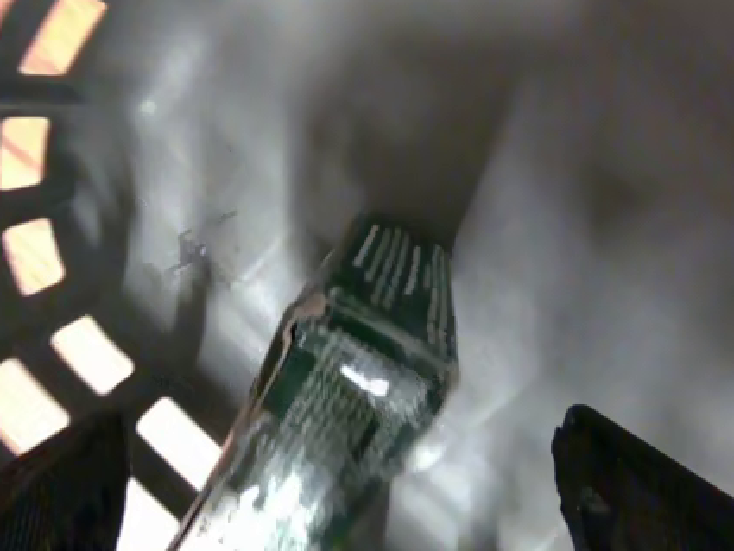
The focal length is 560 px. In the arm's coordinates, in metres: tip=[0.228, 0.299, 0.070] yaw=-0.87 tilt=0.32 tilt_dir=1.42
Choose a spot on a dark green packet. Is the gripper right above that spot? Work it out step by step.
Dark green packet: pixel (360, 363)
Going straight down, the gripper lands at: (331, 439)
Gap right in the picture: about 0.006 m
Gap up in the picture: about 0.020 m
Picture right, in the arm's axes = (cos(yaw), sin(yaw)) = (cos(-0.87), sin(-0.87)) = (0.645, -0.764)
Picture up, in the arm's axes = (-sin(yaw), cos(yaw)) = (0.764, 0.645)
Move = gap right * picture right + gap up * picture up = 0.006 * (0.645, -0.764) + 0.020 * (0.764, 0.645) = (0.019, 0.008) m
New position = tip + move = (0.228, 0.299) + (0.019, 0.008) = (0.247, 0.307) m
Length of the move = sqrt(0.019^2 + 0.008^2) = 0.021 m
Lined up (within 0.02 m)? 0.021 >= 0.02, so no
